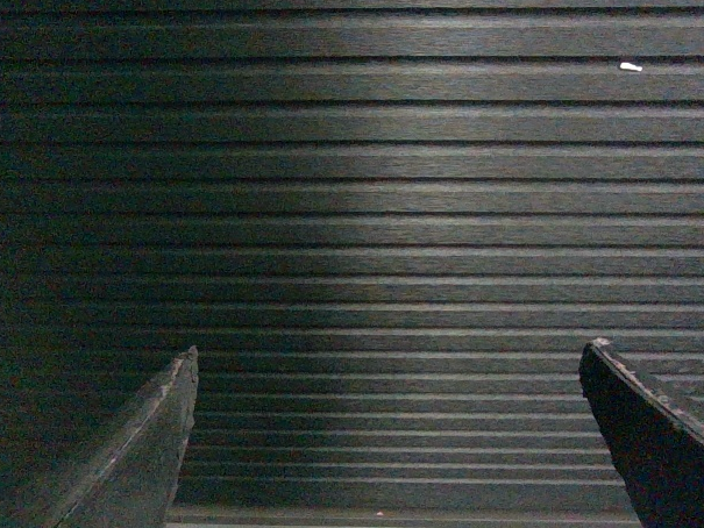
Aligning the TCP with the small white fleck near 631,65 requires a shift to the right.
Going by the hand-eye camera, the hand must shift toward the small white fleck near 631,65 up.
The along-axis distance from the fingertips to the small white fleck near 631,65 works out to 190 mm.
